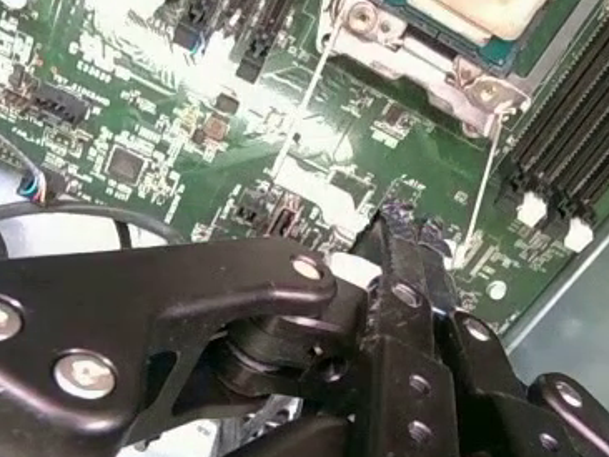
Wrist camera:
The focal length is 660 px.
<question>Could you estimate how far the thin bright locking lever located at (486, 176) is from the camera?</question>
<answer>233 millimetres</answer>
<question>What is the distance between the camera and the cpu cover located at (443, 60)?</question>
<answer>210 millimetres</answer>
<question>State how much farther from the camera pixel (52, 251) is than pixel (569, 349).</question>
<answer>56 millimetres</answer>
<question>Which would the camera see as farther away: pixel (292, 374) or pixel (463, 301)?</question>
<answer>pixel (463, 301)</answer>
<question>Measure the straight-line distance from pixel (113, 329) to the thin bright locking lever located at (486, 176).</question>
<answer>180 millimetres</answer>
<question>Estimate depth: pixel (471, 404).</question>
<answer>101 millimetres</answer>
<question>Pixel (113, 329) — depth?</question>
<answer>79 millimetres</answer>
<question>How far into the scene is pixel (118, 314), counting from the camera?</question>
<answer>81 millimetres</answer>
